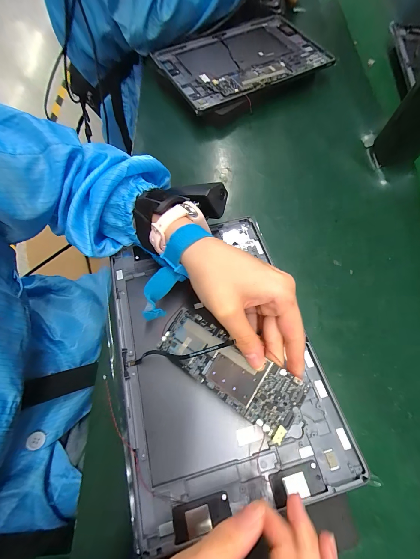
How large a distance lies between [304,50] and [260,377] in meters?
0.51

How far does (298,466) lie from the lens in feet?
0.60

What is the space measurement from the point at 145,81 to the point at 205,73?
25.0 centimetres

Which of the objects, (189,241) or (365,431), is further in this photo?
(365,431)

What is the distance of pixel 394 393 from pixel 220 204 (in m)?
0.25

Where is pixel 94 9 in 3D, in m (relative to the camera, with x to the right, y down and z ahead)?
(-0.200, -0.470, 0.428)

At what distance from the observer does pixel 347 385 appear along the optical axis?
243 mm

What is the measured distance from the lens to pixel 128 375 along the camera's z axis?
0.21 metres

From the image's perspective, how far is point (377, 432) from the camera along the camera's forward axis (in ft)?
0.74

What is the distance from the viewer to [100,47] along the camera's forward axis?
1.592 ft

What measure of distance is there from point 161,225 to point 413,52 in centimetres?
57.8

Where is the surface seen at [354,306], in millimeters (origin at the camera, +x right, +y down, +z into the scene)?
(158, 29, 269)

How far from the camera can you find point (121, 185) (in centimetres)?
23.2

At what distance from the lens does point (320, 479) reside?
7.04 inches

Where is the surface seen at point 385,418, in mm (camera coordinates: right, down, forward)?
(164, 130, 230)

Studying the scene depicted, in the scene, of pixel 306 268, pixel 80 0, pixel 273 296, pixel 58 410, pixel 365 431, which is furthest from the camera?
pixel 80 0

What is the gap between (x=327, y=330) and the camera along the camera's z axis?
259mm

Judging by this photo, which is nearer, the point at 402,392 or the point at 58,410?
the point at 402,392

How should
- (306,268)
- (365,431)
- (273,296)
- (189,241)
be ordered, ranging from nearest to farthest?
1. (273,296)
2. (189,241)
3. (365,431)
4. (306,268)

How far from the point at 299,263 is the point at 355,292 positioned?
0.222ft

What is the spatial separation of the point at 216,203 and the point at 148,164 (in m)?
0.08

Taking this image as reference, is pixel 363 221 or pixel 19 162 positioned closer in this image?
pixel 19 162

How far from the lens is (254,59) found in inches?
15.13
